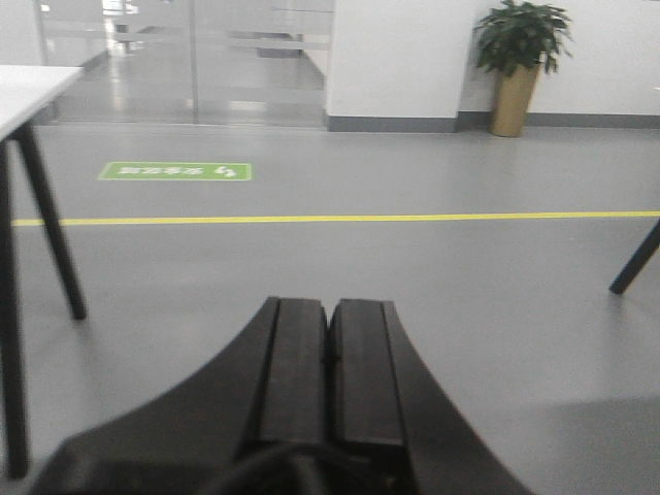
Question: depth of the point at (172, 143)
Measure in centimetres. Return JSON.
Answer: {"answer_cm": 326}

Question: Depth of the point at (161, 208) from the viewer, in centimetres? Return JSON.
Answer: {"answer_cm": 233}

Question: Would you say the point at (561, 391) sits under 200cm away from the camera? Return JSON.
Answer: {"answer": true}

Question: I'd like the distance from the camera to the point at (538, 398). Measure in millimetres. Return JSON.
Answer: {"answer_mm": 1360}

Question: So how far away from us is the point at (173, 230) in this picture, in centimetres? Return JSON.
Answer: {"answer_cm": 214}

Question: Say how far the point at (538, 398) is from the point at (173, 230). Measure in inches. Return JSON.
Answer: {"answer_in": 58}

